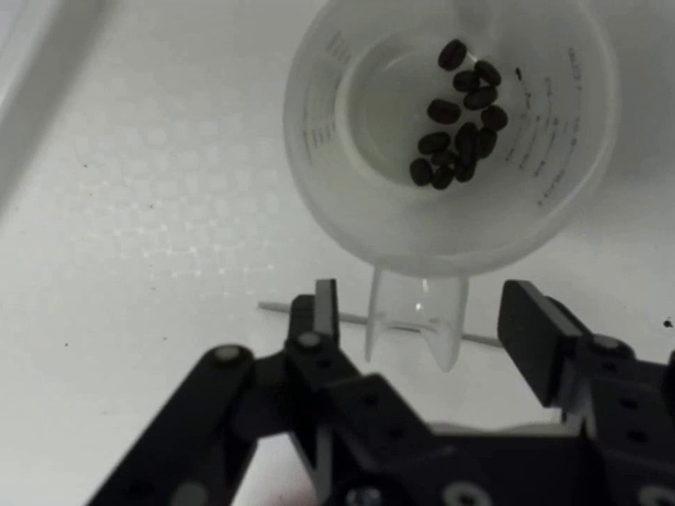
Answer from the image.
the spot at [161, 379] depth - 26.3 centimetres.
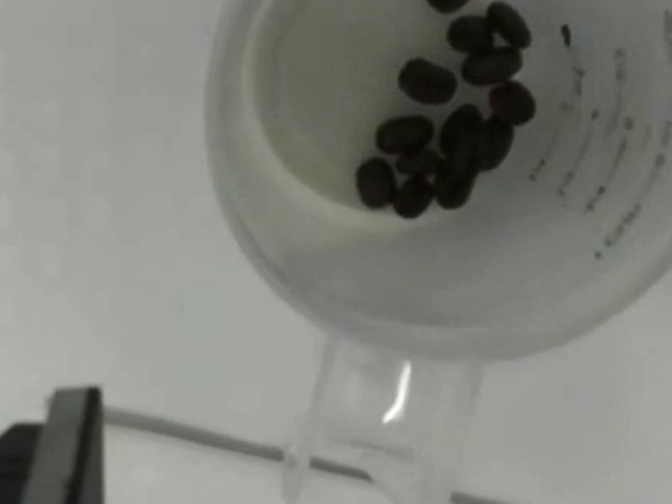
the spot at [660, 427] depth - 28.4 centimetres.
